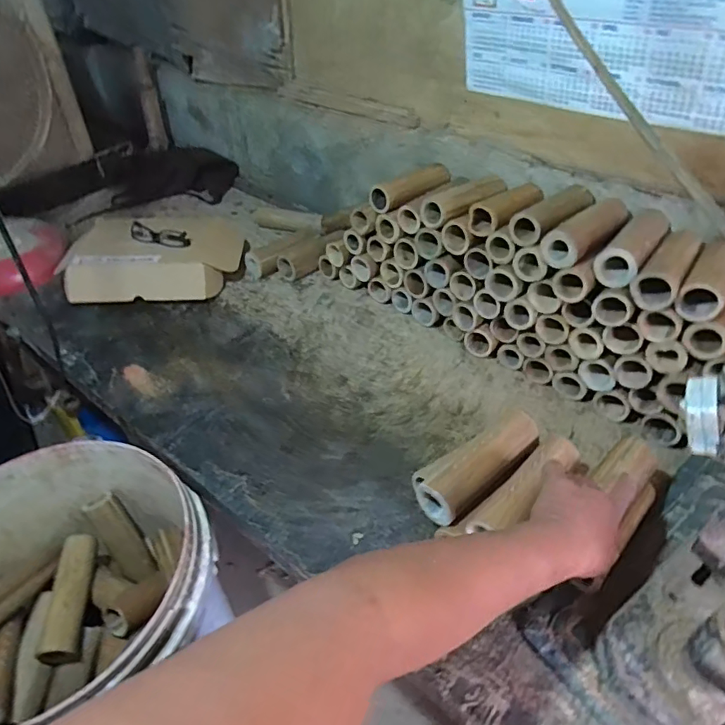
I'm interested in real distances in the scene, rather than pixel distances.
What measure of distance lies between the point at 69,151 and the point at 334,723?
1.415 metres

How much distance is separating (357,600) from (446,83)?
37.55 inches

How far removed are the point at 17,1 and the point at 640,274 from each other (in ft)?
3.975

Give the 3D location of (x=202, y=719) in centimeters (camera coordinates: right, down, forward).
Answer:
(-7.0, 15.6, 22.1)

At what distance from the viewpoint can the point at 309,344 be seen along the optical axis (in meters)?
0.931

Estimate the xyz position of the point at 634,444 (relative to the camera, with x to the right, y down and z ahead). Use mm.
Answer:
(356, 107, 662)

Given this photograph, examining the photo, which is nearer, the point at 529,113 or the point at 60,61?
the point at 529,113

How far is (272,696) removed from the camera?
0.835 ft

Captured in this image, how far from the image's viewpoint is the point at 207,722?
0.221m

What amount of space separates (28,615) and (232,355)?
20.42 inches

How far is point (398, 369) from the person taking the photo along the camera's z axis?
89.6cm

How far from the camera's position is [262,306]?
102.0 centimetres

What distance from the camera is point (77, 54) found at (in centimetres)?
170.8

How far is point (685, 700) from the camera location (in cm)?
47.3

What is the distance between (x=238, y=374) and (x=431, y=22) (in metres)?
0.711

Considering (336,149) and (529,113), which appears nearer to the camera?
(529,113)

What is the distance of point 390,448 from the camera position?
752mm

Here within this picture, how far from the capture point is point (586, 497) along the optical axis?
20.21 inches

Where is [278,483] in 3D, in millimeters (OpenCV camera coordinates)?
(-118, 170, 713)

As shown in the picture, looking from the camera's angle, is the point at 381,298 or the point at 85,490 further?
the point at 381,298

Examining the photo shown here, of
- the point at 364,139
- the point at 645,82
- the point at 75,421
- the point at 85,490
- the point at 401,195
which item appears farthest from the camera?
the point at 75,421

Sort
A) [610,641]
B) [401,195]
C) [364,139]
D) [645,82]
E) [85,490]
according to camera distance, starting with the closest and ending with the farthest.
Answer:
[610,641]
[645,82]
[85,490]
[401,195]
[364,139]

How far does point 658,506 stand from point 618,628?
227mm
